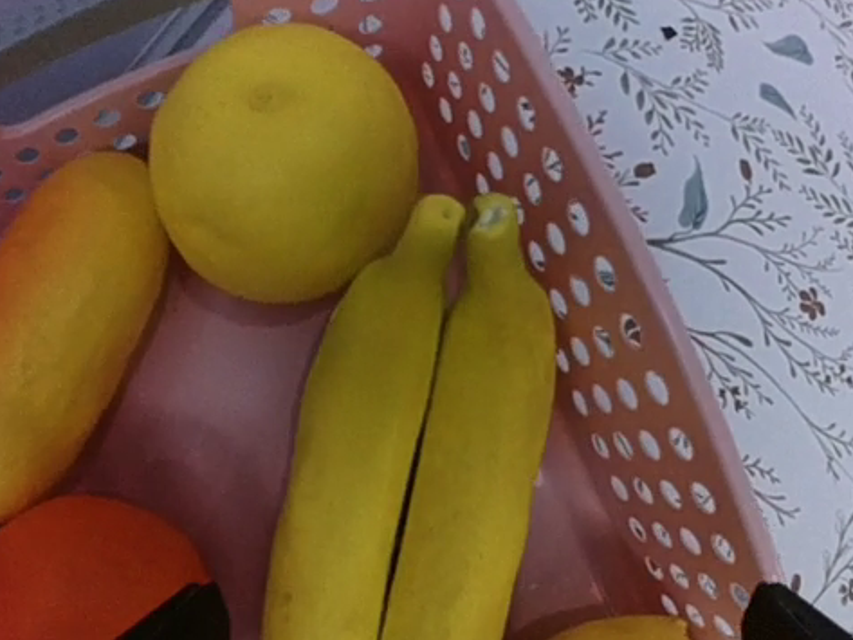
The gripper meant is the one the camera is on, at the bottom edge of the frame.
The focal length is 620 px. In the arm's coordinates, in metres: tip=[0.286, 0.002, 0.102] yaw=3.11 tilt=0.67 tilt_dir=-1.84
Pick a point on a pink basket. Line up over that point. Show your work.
Pink basket: at (646, 521)
Spot straight below the gripper: (439, 555)
Gap right in the picture ≈ 0.062 m
Gap up in the picture ≈ 0.007 m
Picture right, in the arm's axes = (cos(yaw), sin(yaw)) = (cos(3.11), sin(3.11)) = (-1.000, 0.032)
Picture up, in the arm's axes = (-sin(yaw), cos(yaw)) = (-0.032, -1.000)
Move = gap right × picture right + gap up × picture up = 0.062 × (-1.000, 0.032) + 0.007 × (-0.032, -1.000) = (-0.062, -0.005) m
Goal = tip + move = (0.286, 0.002) + (-0.062, -0.005) = (0.224, -0.003) m
Distance to move = √((-0.062)² + (-0.005)²) = 0.062 m
Already lined up (within 0.02 m)? 0.062 ≥ 0.02, so no
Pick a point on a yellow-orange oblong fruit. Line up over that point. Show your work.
Yellow-orange oblong fruit: at (38, 339)
Spot straight below the gripper: (439, 555)
Gap right in the picture ≈ -0.107 m
Gap up in the picture ≈ 0.052 m
Picture right, in the arm's axes = (cos(yaw), sin(yaw)) = (cos(3.11), sin(3.11)) = (-1.000, 0.032)
Picture up, in the arm's axes = (-sin(yaw), cos(yaw)) = (-0.032, -1.000)
Move = gap right × picture right + gap up × picture up = -0.107 × (-1.000, 0.032) + 0.052 × (-0.032, -1.000) = (0.105, -0.055) m
Goal = tip + move = (0.286, 0.002) + (0.105, -0.055) = (0.391, -0.053) m
Distance to move = √(0.105² + (-0.055)²) = 0.119 m
Already lined up (within 0.02 m)? 0.119 ≥ 0.02, so no
